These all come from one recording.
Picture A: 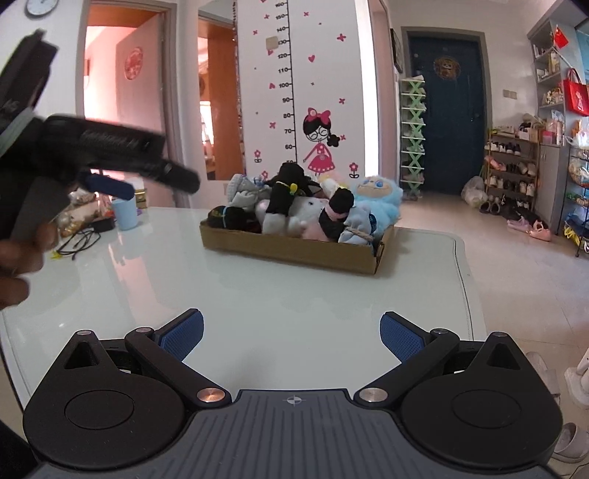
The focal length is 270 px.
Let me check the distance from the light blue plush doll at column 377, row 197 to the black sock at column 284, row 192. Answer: 15.4 centimetres
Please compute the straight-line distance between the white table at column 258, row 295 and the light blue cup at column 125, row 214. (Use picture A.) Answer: 52.9 centimetres
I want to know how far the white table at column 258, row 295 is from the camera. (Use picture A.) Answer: 34.5 centimetres
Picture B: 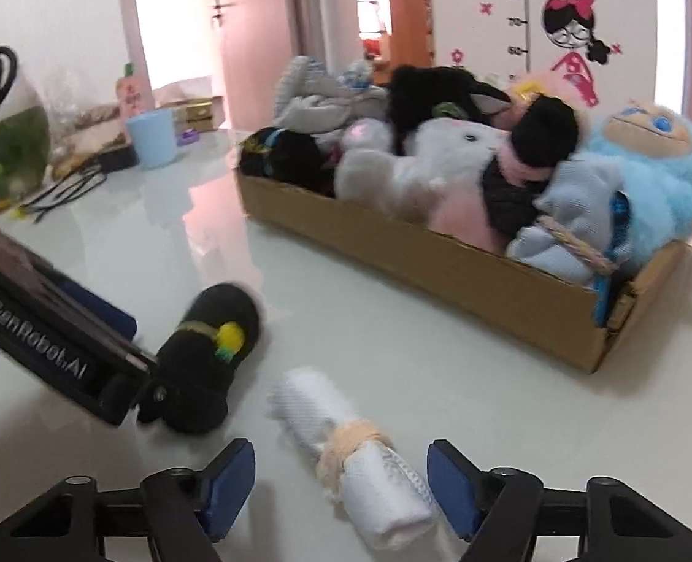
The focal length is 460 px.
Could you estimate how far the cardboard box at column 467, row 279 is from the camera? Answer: 22.2 centimetres
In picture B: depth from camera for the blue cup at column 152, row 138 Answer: 61.9 centimetres
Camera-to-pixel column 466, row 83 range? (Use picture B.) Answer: 26.4 centimetres
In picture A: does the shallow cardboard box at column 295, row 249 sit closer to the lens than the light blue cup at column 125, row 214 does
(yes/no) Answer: Yes
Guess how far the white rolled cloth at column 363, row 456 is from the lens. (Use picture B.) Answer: 13.2 centimetres
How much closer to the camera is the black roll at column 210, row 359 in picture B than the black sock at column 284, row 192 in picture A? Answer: 21.9 centimetres
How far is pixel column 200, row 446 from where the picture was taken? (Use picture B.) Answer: 17.6 centimetres
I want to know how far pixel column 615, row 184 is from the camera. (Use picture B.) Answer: 18.0 centimetres
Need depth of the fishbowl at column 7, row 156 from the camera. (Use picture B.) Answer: 64.0 centimetres
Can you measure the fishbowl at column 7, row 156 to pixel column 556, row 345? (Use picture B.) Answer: 87.4 centimetres
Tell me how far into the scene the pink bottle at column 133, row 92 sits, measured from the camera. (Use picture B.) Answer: 76.5 centimetres
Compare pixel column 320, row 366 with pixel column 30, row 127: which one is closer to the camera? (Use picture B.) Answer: Pixel column 320, row 366
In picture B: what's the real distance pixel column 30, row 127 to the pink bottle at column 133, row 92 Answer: 21.0 centimetres
